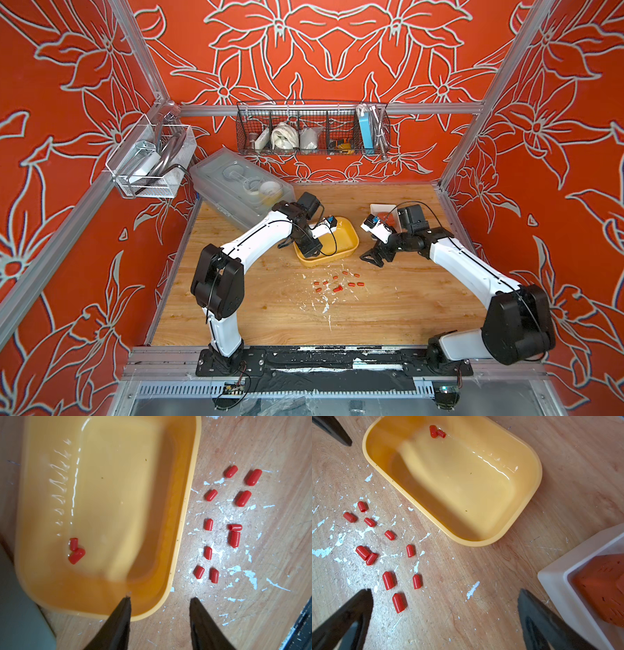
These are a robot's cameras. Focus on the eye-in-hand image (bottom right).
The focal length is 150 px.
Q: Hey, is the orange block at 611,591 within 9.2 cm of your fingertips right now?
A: no
